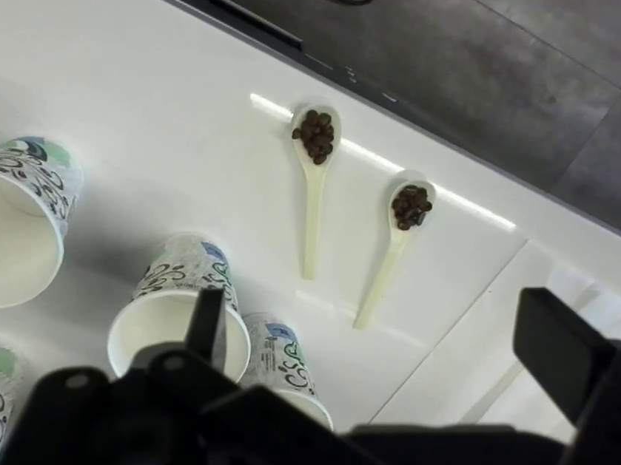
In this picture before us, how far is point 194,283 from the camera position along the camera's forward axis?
0.34 metres

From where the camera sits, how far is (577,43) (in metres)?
1.30

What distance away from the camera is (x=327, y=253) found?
45.0 cm

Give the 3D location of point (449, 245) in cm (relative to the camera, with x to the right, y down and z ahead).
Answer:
(11.5, 1.1, 46.1)

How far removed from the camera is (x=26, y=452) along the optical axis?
0.08m

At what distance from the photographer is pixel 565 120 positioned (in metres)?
1.38

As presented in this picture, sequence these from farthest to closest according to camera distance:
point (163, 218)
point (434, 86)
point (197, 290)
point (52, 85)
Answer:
1. point (434, 86)
2. point (163, 218)
3. point (52, 85)
4. point (197, 290)

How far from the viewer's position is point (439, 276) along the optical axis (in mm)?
473

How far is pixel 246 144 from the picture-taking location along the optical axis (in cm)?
40.0

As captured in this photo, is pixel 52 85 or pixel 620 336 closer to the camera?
pixel 52 85

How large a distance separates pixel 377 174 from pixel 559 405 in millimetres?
298

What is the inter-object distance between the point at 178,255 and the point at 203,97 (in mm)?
113

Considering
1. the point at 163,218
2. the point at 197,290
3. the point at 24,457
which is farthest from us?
the point at 163,218

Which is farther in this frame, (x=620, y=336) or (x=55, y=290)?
(x=620, y=336)

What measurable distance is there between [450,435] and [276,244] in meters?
0.35

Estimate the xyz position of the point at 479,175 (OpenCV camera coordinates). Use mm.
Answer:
(132, -45, 437)

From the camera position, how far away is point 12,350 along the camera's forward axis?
439mm

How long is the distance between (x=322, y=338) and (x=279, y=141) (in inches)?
7.31

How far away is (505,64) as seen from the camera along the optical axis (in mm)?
1297

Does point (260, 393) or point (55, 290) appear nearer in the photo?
point (260, 393)

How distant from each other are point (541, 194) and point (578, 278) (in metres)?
0.09

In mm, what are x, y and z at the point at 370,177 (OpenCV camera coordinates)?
(46, -42, 425)

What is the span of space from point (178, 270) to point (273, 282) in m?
0.12
